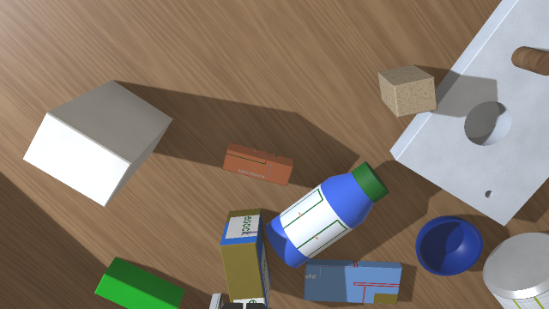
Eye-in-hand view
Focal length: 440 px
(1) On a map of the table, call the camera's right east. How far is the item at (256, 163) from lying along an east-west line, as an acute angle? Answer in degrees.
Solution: 15 degrees
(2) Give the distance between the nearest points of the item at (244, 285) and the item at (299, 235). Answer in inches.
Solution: 0.2 inches
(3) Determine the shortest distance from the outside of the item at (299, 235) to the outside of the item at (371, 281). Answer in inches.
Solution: 0.5 inches
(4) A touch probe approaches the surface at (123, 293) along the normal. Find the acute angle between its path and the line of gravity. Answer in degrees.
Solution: 0 degrees
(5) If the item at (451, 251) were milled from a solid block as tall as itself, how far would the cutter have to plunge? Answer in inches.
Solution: 0.7 inches
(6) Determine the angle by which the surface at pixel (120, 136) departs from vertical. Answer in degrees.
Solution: 0 degrees
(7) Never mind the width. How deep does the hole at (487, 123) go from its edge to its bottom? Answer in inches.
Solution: 0.7 inches
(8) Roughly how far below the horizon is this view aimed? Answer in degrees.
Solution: 70 degrees
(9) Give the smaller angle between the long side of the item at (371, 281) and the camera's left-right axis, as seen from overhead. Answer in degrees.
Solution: 2 degrees
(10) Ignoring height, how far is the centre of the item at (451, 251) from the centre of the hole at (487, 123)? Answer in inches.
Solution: 4.2 inches
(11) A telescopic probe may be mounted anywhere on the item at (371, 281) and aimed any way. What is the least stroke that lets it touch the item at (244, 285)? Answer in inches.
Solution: 1.2 inches
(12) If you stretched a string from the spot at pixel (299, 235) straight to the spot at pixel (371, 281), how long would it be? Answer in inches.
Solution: 3.7 inches
